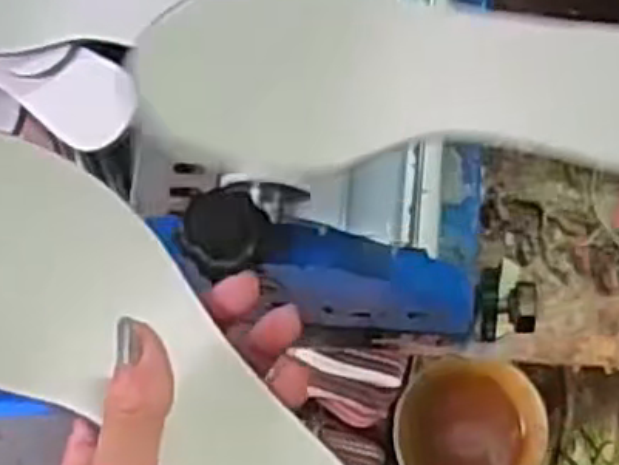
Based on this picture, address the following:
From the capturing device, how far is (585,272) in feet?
2.222

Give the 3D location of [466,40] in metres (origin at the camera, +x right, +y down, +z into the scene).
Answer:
(0.067, -0.081, 0.402)

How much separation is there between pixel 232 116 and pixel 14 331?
0.120 metres

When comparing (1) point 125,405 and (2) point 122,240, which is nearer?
(1) point 125,405

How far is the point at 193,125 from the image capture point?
0.409m

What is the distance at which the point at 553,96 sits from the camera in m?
0.392

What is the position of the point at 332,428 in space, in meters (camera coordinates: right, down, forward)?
(0.030, 0.231, 1.176)

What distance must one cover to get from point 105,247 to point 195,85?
0.078m

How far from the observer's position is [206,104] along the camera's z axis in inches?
16.13

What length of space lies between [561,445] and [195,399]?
0.713m

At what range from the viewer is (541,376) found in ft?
3.098

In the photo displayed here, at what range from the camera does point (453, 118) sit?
1.342ft

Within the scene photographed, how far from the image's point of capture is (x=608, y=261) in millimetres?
674

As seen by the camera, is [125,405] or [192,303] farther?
[192,303]

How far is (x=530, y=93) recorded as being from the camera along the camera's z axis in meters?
0.396

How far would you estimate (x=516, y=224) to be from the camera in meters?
0.690

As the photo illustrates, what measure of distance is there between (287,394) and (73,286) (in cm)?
8.9

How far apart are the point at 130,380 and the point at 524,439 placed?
2.208 feet

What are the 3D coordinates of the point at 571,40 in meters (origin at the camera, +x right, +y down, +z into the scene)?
(0.108, -0.079, 0.386)
